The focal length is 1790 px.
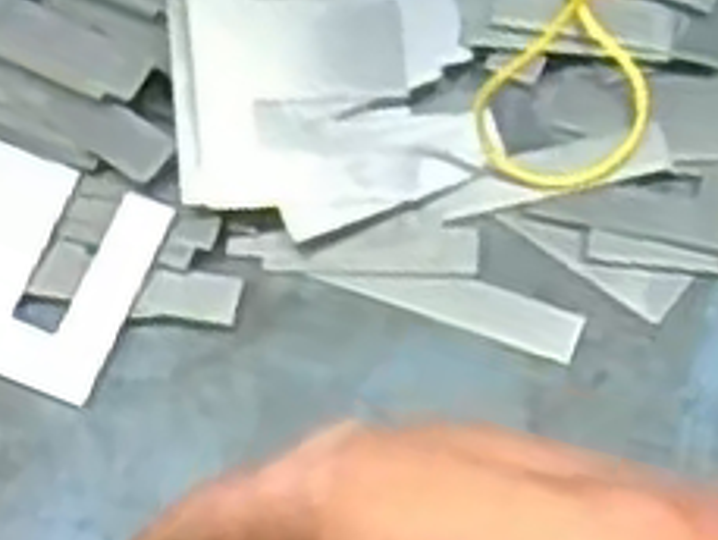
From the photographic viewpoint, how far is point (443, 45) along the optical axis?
1.251 feet

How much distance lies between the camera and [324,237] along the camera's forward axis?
1.212 feet

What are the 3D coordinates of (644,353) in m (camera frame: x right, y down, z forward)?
(0.057, 0.017, 0.360)

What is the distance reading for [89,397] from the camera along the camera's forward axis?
357 mm

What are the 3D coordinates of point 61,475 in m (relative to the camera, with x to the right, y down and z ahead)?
(-0.059, 0.040, 0.351)

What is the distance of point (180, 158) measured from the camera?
1.196ft

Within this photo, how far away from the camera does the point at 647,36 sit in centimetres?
38.2

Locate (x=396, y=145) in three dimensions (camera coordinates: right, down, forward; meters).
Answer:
(0.008, -0.025, 0.374)

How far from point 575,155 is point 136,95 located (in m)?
0.09

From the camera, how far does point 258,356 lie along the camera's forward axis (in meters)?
0.36

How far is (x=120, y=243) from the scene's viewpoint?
1.200ft

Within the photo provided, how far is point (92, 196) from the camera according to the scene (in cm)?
36.9

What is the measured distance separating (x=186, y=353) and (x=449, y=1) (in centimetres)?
9.4

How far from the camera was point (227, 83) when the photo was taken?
0.37 meters

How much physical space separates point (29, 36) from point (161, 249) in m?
0.05

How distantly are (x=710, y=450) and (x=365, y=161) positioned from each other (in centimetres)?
9.1

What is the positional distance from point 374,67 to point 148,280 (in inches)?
2.56
